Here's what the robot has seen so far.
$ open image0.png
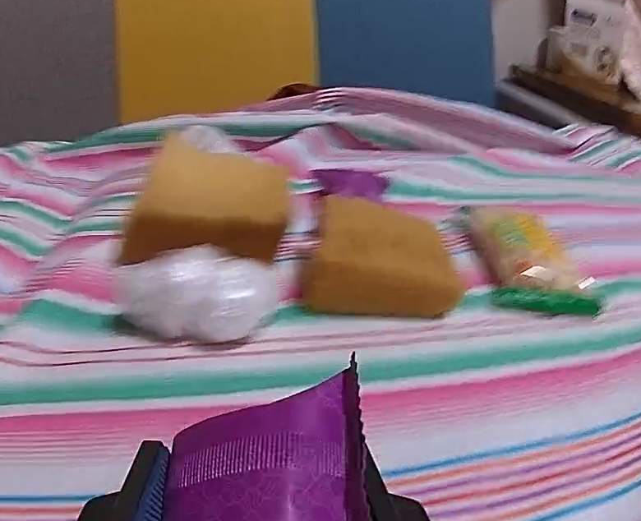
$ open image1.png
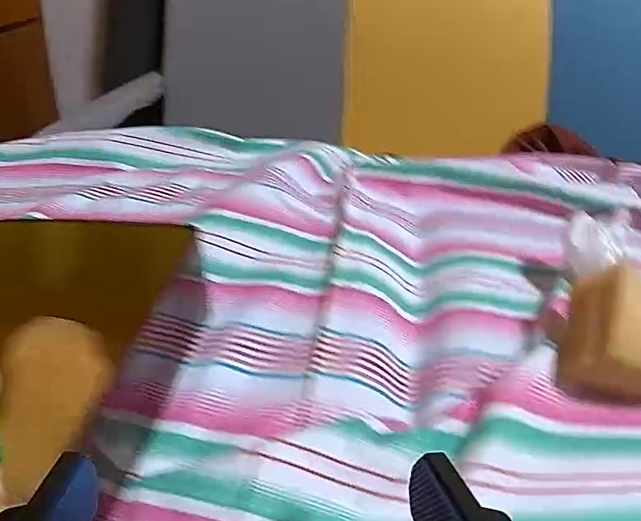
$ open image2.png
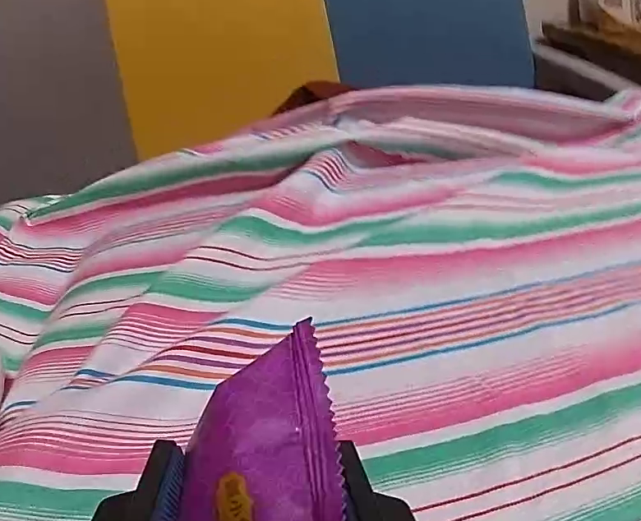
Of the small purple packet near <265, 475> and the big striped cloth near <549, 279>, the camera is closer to the small purple packet.
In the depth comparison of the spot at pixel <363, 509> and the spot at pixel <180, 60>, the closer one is the spot at pixel <363, 509>.
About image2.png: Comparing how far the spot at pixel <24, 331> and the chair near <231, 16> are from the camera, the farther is the chair near <231, 16>.
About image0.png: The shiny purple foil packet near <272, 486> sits 3.5 inches from the camera.
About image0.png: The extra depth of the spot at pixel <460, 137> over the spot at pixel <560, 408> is 14.4 inches.
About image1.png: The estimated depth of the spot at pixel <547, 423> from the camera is 8.4 inches.
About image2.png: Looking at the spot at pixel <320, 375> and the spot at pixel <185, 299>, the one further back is the spot at pixel <185, 299>.
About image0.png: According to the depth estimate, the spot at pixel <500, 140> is 22.6 inches from the camera.
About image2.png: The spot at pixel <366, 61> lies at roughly 32.3 inches from the camera.
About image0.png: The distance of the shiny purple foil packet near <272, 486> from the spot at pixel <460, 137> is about 20.6 inches.
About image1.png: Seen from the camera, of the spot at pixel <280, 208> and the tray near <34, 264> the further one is the spot at pixel <280, 208>.
